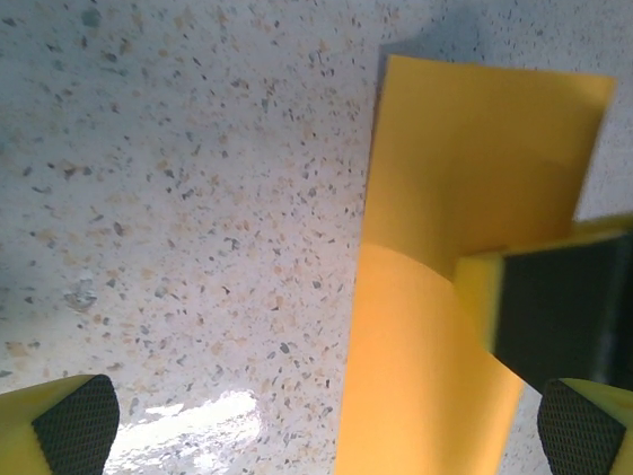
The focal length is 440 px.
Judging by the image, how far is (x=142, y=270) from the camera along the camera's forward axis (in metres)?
0.13

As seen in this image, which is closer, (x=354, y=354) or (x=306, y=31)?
(x=306, y=31)

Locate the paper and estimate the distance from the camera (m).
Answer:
(456, 170), 0.182 m

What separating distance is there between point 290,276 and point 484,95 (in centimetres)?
10.8

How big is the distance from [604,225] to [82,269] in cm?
18.0

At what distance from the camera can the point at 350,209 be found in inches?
6.94

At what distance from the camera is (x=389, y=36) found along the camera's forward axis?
0.18 metres

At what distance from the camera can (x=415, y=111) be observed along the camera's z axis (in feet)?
0.59

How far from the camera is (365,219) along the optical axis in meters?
0.18

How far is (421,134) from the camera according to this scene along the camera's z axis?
181 mm

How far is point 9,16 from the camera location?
0.10 metres

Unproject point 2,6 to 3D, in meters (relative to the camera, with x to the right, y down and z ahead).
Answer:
(-0.071, -0.053, 0.099)

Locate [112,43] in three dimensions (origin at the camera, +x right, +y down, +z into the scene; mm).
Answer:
(-54, -51, 115)

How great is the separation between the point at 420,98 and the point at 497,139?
36 mm

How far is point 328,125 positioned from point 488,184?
2.80 inches

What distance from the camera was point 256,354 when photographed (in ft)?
0.51

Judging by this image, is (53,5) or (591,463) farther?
(53,5)
